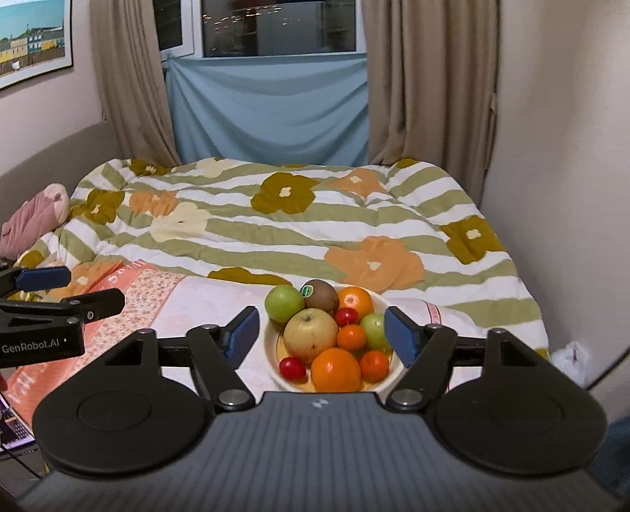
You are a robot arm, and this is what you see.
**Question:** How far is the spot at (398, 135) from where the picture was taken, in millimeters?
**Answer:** 1195

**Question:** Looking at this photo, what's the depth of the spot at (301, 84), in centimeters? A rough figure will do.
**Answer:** 138

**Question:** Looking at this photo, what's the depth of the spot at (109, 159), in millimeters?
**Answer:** 1358

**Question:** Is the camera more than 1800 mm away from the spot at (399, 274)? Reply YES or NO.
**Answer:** NO.

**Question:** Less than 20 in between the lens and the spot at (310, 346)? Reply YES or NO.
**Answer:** YES.

